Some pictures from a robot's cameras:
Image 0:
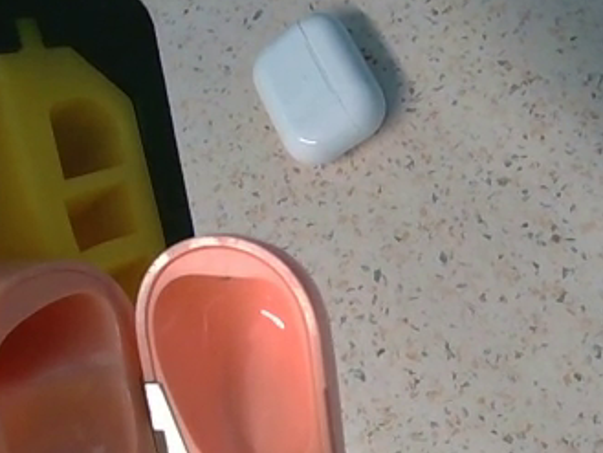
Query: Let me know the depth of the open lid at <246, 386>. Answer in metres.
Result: The depth is 0.085 m.
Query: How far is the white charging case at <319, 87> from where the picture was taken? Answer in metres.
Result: Estimated at 0.283 m.
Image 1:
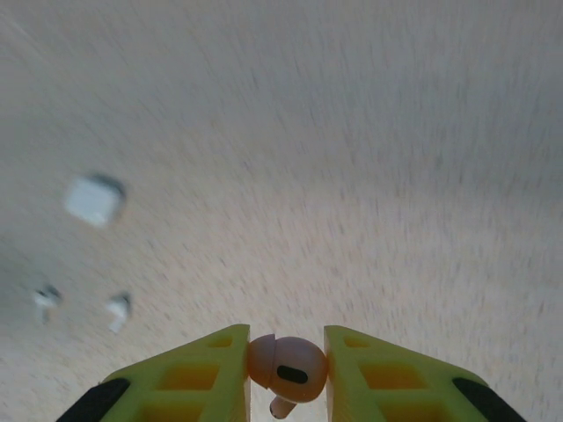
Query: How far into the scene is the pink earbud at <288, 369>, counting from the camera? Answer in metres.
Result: Roughly 0.083 m.
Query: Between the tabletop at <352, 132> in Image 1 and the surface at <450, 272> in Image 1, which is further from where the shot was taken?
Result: The tabletop at <352, 132> in Image 1 is the farther one.
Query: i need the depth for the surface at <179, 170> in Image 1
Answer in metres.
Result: 0.359 m from the camera.
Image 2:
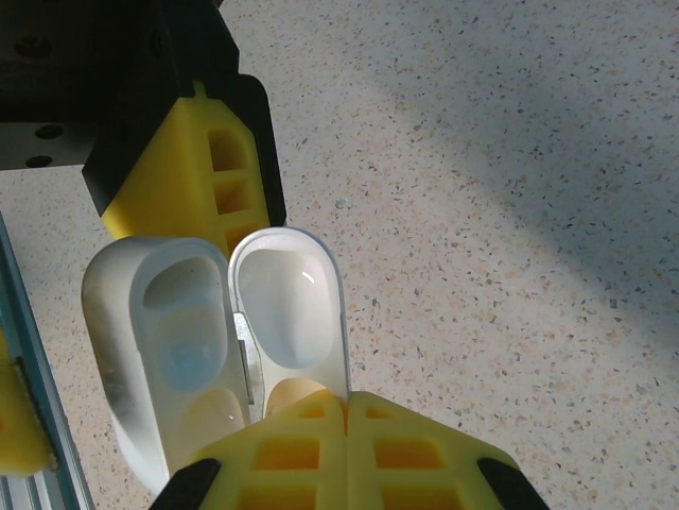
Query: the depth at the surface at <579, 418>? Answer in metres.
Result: Depth: 0.193 m.
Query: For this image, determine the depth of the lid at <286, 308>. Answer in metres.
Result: Looks like 0.085 m.
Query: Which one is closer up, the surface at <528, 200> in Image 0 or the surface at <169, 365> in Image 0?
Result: That's the surface at <169, 365> in Image 0.
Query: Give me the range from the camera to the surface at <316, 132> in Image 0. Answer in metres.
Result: Close to 0.281 m.
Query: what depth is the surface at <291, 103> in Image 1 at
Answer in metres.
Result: Looks like 0.349 m.
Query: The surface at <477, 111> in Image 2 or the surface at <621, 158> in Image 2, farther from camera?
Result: Probably the surface at <477, 111> in Image 2.
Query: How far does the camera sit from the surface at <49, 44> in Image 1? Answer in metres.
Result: Around 0.450 m.
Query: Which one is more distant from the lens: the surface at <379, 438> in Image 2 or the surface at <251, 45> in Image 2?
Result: The surface at <251, 45> in Image 2 is farther.
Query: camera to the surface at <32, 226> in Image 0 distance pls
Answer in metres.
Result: Around 0.090 m.
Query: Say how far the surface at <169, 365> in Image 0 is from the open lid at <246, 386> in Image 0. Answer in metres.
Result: I'd say 0.009 m.
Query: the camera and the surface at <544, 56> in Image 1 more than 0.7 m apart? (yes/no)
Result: No.
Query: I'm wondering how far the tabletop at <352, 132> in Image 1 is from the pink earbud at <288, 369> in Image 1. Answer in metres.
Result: That's roughly 0.277 m.
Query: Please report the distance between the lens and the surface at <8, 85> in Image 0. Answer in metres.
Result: Depth: 0.088 m.
